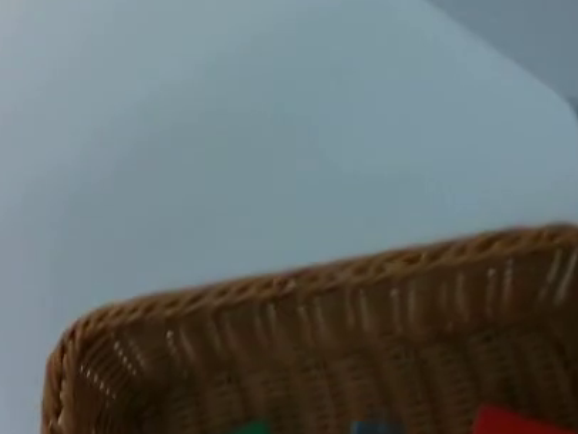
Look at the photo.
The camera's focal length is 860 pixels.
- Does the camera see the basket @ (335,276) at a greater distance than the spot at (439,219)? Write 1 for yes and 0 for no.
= 0
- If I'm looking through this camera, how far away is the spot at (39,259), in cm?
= 52.7
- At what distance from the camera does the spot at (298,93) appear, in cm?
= 56.4
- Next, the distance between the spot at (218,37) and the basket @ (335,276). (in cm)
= 23.6
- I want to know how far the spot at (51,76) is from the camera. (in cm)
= 59.4
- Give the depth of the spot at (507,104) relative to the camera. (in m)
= 0.542
